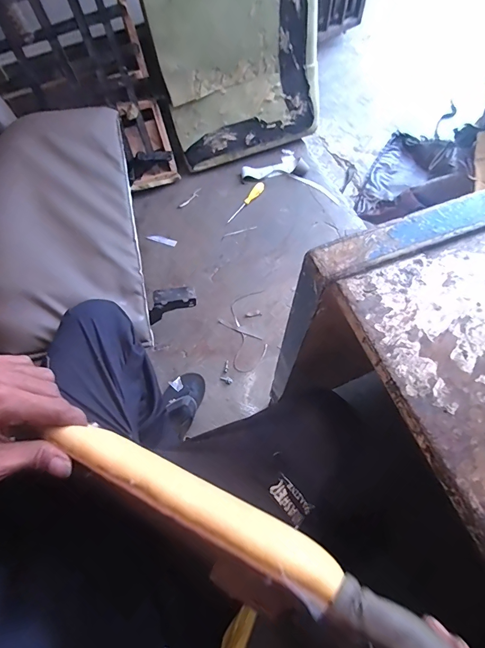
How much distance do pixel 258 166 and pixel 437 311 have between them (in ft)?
4.01

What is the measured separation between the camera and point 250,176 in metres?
1.41

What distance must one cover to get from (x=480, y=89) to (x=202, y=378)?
2.02m

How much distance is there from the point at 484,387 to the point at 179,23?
1.33m

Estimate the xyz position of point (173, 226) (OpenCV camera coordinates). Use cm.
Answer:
(-25.7, -36.1, 135.6)

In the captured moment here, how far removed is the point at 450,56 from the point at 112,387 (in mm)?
2483

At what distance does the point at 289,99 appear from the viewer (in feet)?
4.54

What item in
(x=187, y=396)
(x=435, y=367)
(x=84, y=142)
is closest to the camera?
(x=435, y=367)

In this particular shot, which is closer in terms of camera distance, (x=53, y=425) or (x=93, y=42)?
(x=53, y=425)

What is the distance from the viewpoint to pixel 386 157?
1629 mm

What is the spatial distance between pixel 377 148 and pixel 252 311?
1.06 metres

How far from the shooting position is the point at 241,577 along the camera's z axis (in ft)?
0.97

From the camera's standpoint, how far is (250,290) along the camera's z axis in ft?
4.06

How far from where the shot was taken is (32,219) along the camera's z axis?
0.77 meters

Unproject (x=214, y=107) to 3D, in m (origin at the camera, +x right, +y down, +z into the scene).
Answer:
(-0.101, -0.785, 1.327)

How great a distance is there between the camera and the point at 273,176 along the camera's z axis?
1.44m

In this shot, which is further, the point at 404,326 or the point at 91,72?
the point at 91,72

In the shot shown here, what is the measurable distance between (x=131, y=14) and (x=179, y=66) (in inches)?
7.25

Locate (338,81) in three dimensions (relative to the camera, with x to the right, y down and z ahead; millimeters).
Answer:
(491, -1238, 1864)

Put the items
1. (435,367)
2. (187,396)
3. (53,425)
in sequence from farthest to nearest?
(187,396) → (435,367) → (53,425)

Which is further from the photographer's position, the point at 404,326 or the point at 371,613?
the point at 404,326

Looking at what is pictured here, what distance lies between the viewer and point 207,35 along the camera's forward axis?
3.875ft

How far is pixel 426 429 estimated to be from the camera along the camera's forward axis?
359mm
